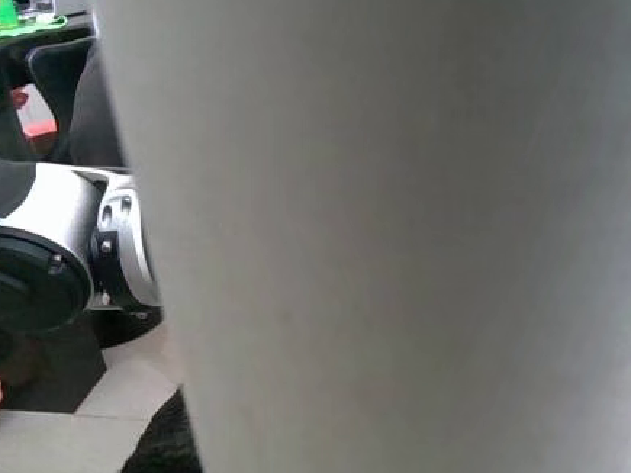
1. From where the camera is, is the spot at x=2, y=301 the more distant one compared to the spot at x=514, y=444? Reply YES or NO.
YES
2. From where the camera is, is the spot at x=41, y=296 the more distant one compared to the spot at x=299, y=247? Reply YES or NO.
YES
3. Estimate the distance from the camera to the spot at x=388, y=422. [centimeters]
6.0 cm
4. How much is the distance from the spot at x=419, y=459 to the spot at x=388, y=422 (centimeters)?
0.6 cm
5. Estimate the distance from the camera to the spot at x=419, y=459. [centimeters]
6.1 cm
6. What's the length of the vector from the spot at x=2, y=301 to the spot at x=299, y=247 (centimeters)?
24.8 cm
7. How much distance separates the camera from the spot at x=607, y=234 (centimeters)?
4.9 cm
